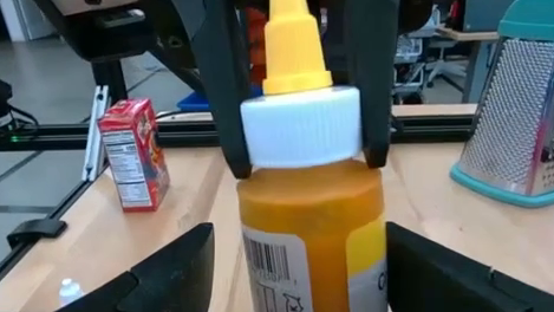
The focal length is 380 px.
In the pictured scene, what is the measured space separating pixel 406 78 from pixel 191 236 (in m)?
2.339

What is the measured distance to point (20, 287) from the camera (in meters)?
0.340

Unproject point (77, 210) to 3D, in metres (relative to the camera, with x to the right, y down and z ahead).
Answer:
(-0.250, 0.069, 0.459)

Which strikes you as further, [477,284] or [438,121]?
[438,121]

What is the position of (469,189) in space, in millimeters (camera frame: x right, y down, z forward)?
(236, 42, 480)

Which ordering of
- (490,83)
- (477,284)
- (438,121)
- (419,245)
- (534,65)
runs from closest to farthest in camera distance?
(477,284) → (419,245) → (534,65) → (490,83) → (438,121)

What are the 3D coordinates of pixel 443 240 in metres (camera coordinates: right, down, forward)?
(0.168, 0.086, 0.391)

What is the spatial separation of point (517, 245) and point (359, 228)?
376 millimetres

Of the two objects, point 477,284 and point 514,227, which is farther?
point 514,227

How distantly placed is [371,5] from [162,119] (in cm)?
66.5

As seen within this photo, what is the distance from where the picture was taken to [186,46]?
0.455 ft

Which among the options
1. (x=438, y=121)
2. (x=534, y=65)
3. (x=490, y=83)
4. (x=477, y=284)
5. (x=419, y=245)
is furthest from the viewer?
(x=438, y=121)

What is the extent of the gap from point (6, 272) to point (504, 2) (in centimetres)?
233.3

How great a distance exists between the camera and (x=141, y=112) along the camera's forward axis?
1.413 ft

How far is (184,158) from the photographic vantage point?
1.924 feet

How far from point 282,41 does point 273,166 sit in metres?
0.027

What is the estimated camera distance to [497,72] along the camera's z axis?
17.18 inches

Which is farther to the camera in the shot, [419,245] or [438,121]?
[438,121]

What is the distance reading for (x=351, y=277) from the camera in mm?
84

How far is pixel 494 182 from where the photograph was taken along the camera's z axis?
1.510ft

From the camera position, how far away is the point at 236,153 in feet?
0.285

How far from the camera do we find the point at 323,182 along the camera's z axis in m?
0.081

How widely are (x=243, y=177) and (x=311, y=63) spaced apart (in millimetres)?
30
